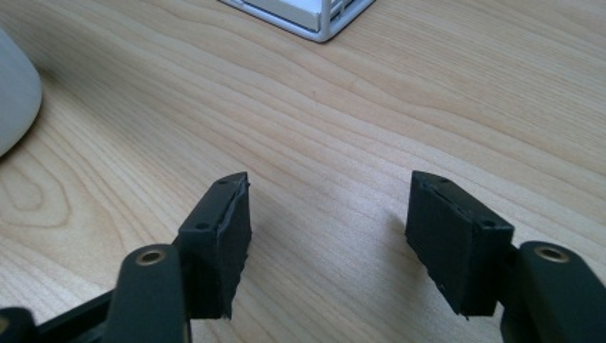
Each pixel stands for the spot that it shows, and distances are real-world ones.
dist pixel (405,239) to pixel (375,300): 1.1 inches.
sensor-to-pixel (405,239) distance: 4.9 inches.
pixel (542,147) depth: 5.6 inches.
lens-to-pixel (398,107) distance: 6.1 inches.
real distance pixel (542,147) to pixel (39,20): 11.9 inches.
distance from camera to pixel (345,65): 6.8 inches.
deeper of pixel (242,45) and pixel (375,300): Pixel (242,45).
